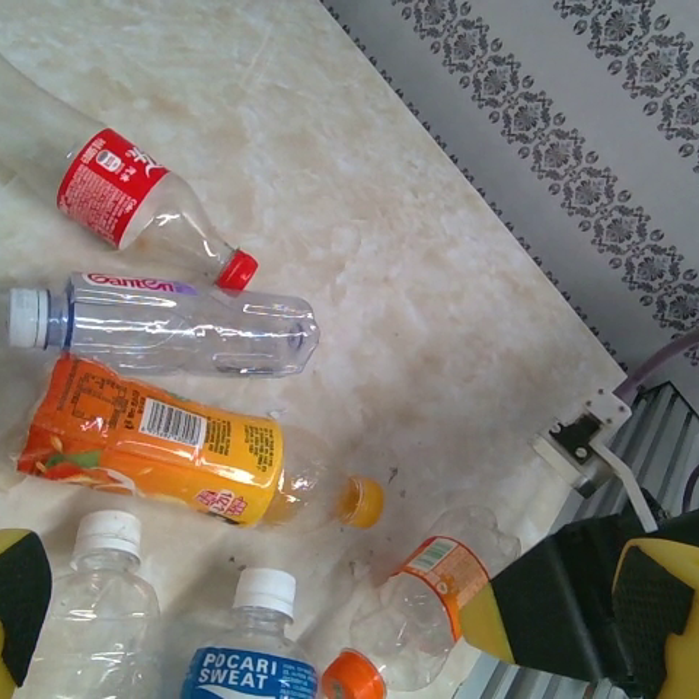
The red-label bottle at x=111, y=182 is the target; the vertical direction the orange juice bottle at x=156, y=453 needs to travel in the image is up.
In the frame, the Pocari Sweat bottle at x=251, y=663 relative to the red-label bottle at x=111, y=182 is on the right.
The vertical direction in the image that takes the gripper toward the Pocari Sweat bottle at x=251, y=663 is down.
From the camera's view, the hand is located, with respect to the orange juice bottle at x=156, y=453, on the right.
